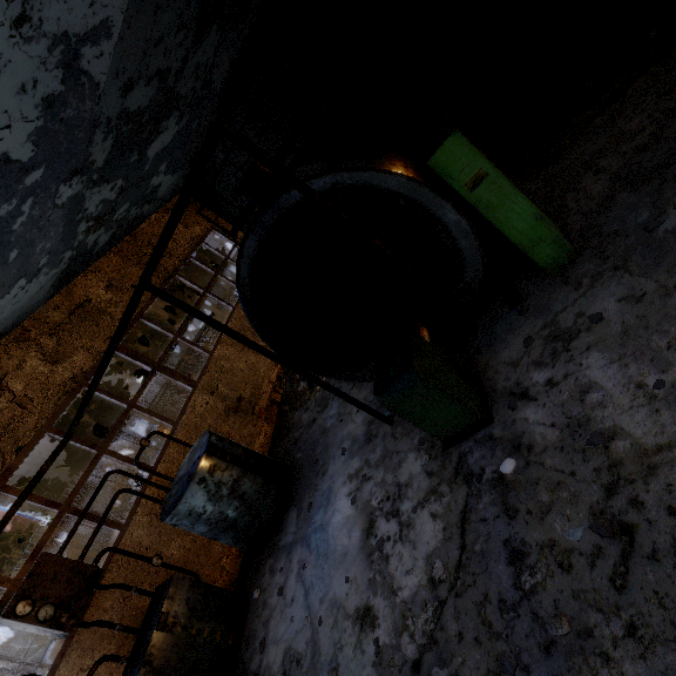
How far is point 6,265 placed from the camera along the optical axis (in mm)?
6920

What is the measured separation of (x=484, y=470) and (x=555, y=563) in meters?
1.24

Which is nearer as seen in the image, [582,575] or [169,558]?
[582,575]

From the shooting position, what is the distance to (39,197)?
658 cm

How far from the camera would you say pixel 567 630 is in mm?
3059

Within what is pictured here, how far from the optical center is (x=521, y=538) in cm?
376

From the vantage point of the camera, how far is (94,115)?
21.8 feet

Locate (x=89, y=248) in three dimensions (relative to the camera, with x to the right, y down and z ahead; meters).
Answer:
(-6.76, -2.46, 10.28)

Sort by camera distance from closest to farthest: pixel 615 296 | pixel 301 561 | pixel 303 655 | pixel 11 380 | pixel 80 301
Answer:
pixel 615 296
pixel 303 655
pixel 301 561
pixel 11 380
pixel 80 301

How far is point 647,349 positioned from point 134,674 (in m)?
8.49

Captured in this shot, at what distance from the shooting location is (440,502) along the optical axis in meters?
4.83

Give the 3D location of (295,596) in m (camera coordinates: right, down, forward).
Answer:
(-0.72, 4.33, 6.38)

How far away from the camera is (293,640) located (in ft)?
19.2

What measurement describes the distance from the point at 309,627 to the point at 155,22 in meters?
10.4

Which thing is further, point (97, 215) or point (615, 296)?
point (97, 215)

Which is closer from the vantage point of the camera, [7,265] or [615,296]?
[615,296]

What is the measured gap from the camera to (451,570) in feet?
13.9

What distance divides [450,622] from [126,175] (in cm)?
1122

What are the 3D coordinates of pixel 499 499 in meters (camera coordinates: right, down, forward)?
(1.79, 1.78, 4.17)

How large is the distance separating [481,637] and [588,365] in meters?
2.93

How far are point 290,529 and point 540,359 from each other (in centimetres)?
583

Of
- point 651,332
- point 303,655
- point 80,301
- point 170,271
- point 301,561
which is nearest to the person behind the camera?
point 651,332

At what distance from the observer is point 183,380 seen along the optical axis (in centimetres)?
1083
